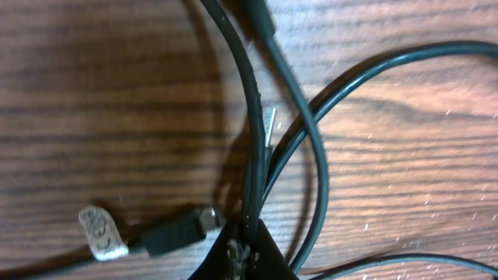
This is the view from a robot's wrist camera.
The range from the camera to the white label tag located at (107,246) is 3 inches.
The left-right offset of the white label tag located at (107,246) with respect to the end effector is 2 inches to the left.
